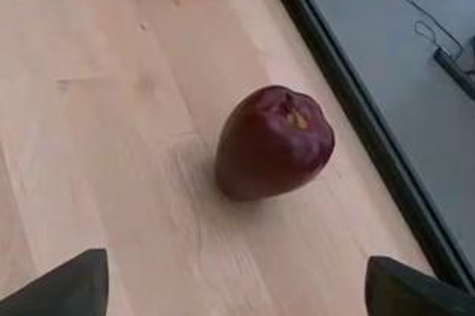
the dark red apple at pixel (276,147) physical width - 8 centimeters
camera-to-dark red apple at pixel (276,147) distance - 30 centimeters
